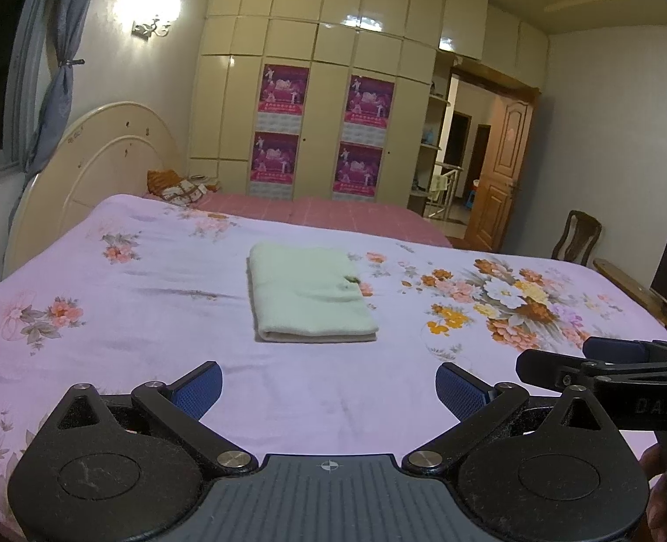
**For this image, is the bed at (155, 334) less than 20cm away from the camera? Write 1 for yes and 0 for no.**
0

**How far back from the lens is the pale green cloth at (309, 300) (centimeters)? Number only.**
64.9

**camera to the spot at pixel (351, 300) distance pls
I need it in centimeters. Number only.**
67.5

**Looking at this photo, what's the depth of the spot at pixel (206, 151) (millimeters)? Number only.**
2650

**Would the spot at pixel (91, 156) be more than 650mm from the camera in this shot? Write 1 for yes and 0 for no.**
1

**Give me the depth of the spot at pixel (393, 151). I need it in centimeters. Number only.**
290.5

